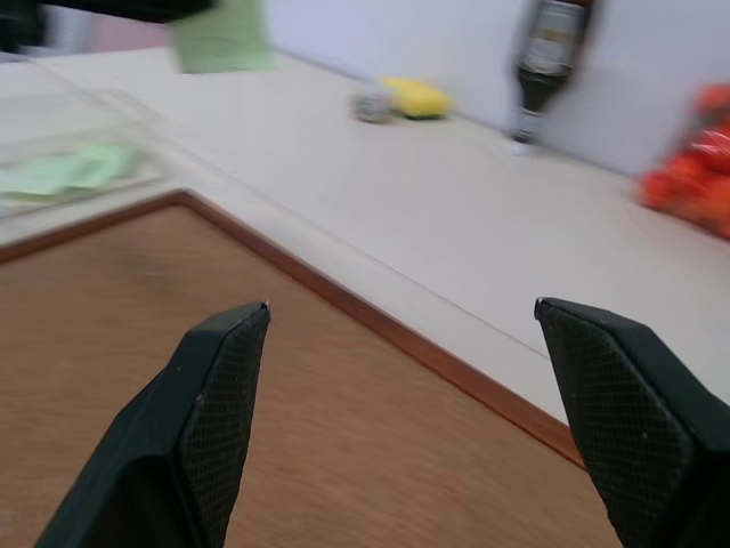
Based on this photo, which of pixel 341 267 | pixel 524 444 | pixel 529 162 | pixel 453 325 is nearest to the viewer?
pixel 524 444

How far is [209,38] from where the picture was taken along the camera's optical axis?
22.2cm

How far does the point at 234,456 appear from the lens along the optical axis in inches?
3.04

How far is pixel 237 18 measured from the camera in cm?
22.4

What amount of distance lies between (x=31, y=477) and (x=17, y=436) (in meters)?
0.02

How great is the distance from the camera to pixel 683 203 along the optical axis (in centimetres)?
48.7

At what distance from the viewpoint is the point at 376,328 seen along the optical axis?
0.887ft

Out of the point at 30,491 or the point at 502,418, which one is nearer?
the point at 30,491

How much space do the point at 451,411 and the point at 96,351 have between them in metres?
0.18

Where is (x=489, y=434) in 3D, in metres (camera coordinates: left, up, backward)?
(-0.066, -0.081, -0.222)

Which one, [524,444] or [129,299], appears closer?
[524,444]

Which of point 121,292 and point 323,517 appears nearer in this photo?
point 323,517

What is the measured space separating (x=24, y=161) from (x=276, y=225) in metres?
0.22

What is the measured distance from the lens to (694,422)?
0.191 feet

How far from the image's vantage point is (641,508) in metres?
0.07

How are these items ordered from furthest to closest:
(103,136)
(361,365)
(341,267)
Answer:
1. (103,136)
2. (341,267)
3. (361,365)

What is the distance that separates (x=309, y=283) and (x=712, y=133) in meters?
0.47

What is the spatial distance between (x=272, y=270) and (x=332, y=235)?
0.261 feet

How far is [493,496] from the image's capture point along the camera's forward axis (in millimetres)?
196

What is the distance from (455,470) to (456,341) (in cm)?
9.7

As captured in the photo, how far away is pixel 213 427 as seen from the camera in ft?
0.22

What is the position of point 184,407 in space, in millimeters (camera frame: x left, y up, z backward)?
(24, -19, -63)

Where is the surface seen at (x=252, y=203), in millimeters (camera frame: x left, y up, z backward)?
(91, 60, -392)
